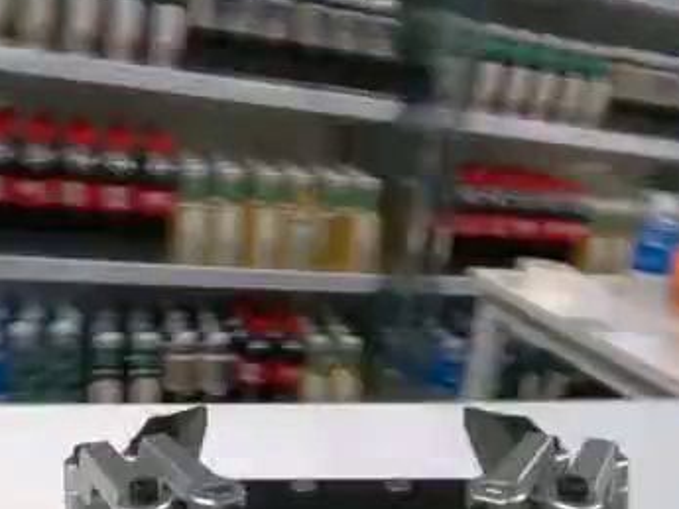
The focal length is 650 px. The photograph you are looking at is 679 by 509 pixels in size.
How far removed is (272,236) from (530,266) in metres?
0.49

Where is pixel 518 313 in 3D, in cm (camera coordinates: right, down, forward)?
(31.7, 10.6, 118.0)

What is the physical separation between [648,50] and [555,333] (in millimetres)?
1126

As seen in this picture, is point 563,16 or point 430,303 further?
point 563,16

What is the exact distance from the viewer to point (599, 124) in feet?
5.20

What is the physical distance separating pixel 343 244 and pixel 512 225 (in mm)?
409

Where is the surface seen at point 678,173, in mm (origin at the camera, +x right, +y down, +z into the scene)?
(953, -228, 1895)

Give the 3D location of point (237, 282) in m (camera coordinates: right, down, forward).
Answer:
(-0.199, 0.053, 1.246)

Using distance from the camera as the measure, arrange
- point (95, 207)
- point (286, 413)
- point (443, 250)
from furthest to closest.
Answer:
point (443, 250), point (95, 207), point (286, 413)

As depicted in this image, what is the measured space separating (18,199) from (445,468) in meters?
0.91

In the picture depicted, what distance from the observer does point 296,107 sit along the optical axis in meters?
1.24

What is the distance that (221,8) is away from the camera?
1195mm

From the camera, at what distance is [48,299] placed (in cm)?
130.0

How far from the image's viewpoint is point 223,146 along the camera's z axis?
1523mm

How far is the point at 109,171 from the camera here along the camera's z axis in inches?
45.53

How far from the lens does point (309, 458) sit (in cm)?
49.2

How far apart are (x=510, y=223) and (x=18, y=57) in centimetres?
104.9

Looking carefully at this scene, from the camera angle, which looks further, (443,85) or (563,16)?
(563,16)

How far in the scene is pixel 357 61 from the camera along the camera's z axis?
1.33 metres

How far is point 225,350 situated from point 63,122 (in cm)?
54.4

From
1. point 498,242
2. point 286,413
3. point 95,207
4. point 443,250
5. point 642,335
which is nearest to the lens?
point 286,413

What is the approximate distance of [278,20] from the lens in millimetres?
1239

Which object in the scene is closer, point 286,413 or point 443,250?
point 286,413
